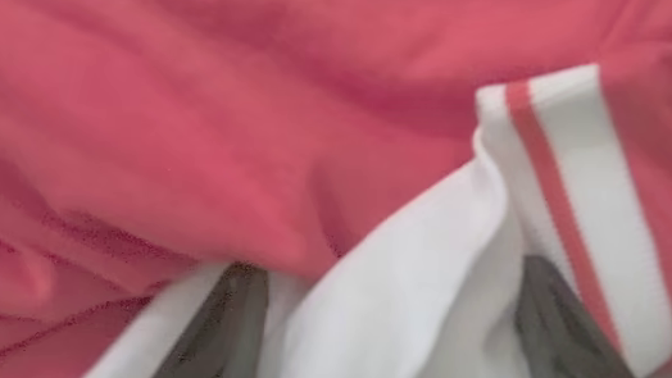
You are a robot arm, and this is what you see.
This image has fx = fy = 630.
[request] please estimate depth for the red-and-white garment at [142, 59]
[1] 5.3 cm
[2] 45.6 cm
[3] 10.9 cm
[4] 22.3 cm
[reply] [3]
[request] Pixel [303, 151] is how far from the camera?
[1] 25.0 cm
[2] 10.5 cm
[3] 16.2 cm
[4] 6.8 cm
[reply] [2]
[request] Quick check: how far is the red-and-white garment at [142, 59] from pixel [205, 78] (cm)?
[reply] 1.1 cm
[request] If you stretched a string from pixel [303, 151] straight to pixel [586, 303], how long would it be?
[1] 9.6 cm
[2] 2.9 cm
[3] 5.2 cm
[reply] [3]
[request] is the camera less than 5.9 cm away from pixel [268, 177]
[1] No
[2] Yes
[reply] [1]
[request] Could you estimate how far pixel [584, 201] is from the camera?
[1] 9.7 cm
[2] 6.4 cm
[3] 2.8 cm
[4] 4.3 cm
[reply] [1]
